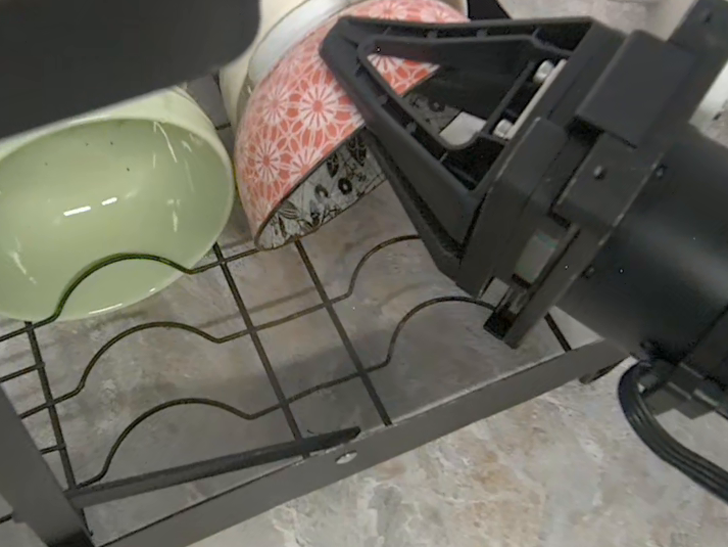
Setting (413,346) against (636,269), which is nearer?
(636,269)

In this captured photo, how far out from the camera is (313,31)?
254 mm

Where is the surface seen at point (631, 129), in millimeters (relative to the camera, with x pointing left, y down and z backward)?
(-59, -30, -167)

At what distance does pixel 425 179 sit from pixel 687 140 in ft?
0.218

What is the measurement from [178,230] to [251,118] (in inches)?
2.93

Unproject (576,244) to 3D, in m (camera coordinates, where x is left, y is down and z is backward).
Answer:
(-0.048, -0.006, -0.171)

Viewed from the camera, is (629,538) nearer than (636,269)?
No

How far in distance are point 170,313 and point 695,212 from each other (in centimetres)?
21.8

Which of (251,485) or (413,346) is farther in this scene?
(413,346)

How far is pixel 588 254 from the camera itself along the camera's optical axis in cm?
17.1

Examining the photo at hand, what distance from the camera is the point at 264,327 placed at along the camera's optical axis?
31.9 centimetres

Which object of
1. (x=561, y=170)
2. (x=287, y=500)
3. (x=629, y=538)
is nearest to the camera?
(x=561, y=170)

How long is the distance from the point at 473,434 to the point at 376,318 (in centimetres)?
6.5

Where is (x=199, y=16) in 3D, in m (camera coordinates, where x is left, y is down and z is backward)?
(0.018, -0.026, -0.072)

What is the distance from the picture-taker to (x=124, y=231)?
11.65 inches

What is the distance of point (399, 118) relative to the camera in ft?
0.692

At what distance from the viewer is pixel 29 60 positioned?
0.211 feet

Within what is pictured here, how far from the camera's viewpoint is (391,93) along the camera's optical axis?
0.211m

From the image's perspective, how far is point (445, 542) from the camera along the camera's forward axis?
0.292m

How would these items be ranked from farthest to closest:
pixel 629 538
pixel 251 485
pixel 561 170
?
pixel 629 538 > pixel 251 485 > pixel 561 170

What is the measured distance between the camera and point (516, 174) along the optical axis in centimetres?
16.9

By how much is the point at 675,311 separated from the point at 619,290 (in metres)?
0.013

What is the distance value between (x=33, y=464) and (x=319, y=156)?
0.428ft
